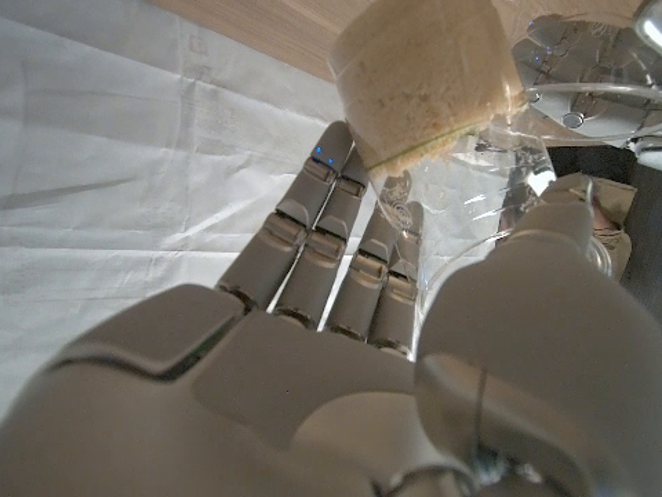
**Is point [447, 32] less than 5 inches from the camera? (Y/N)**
Y

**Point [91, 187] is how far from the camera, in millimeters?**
460 millimeters

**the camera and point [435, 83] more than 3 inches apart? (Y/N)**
Y

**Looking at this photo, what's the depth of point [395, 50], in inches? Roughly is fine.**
4 inches

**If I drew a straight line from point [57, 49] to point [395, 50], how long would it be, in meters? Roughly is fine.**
0.51 meters

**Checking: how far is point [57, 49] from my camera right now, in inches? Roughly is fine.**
17 inches

